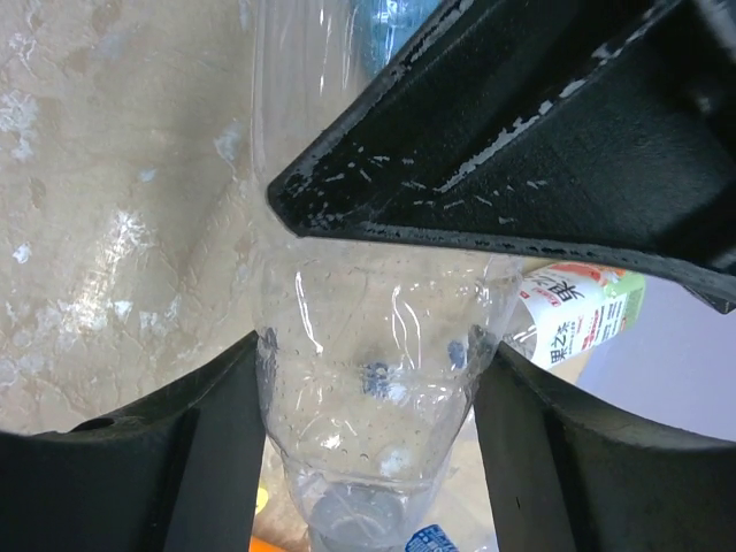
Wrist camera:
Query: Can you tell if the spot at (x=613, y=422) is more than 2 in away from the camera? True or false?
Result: True.
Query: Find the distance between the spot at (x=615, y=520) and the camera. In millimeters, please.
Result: That's 61 mm.
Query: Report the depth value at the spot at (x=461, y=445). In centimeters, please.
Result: It's 51.3 cm away.
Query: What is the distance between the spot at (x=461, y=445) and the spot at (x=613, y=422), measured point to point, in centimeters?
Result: Around 47.5 cm, point to point.
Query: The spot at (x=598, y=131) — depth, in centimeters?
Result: Roughly 7.5 cm from the viewpoint.
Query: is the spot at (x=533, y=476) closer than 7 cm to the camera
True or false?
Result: False.
